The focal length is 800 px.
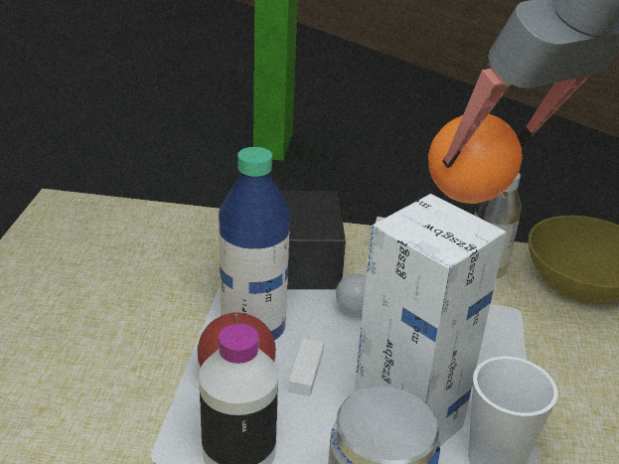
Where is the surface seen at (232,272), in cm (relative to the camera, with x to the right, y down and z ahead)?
(-7.2, 3.8, 73.5)

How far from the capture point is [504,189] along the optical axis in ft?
2.37

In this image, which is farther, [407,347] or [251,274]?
[251,274]

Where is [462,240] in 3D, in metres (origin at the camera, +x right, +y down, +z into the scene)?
(0.110, 0.006, 0.574)

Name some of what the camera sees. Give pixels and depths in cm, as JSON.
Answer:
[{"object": "ball", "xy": [351, 293], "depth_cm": 79.7}, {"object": "bottle", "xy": [238, 402], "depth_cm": 59.5}, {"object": "block", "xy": [306, 368], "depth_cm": 73.5}]

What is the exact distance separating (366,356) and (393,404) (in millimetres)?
81

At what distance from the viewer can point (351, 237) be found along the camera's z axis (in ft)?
3.10

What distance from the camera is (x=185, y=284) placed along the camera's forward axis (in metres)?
0.85

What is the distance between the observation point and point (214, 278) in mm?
866

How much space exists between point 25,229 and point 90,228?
75 millimetres

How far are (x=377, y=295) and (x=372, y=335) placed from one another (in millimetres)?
40

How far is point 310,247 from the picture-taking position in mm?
824

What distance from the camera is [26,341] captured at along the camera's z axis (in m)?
0.77

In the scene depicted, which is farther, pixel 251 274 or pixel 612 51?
pixel 251 274

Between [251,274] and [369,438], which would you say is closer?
[369,438]

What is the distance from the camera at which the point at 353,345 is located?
78.5 cm

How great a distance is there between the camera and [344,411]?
22.28 inches

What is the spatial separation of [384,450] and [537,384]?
0.17 m
